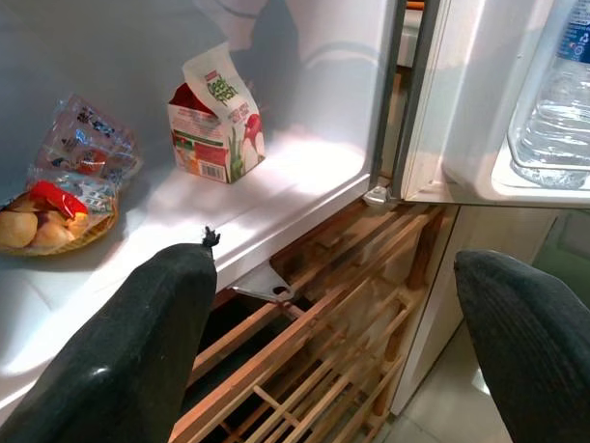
distance camera to pixel column 497, row 160: 34.2 centimetres.
direct distance pixel column 497, row 160–pixel column 289, row 321: 23.1 centimetres.
camera range to pixel column 179, row 286: 7.4 centimetres.
